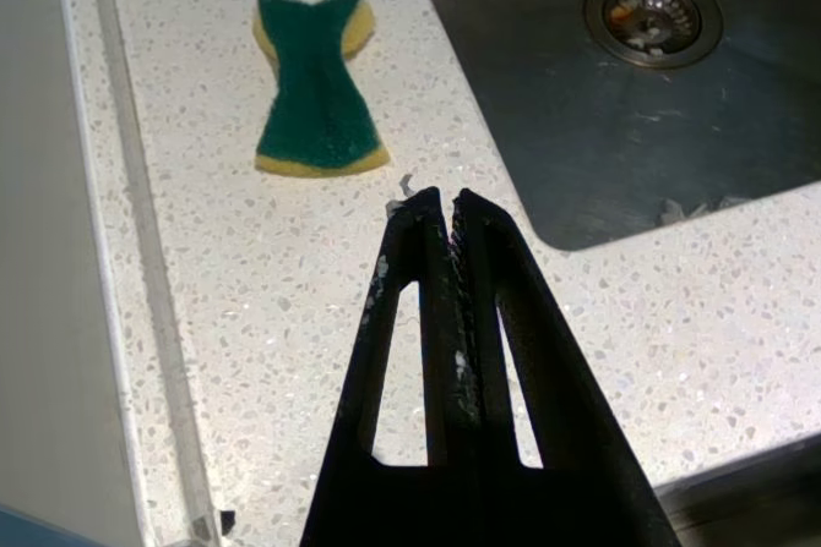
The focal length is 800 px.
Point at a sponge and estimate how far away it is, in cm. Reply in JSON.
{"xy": [321, 142], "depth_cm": 32.1}
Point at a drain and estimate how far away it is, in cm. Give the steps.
Location: (653, 14)
Edges: (585, 16), (721, 16)
Size in the image = 721 - 585 = 136 px
True size ≈ 11.3 cm
Distance = focal length · true size / size in the image = 800 · 11.3 / 136 = 66.5 cm
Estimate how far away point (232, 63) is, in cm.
34.8
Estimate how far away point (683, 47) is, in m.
0.66
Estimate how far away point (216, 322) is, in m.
0.30
